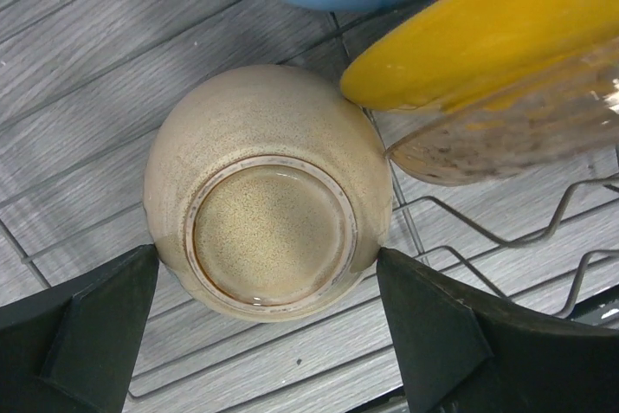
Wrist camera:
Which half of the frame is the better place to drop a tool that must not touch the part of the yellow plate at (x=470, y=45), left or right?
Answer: left
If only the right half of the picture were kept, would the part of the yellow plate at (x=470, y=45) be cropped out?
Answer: no
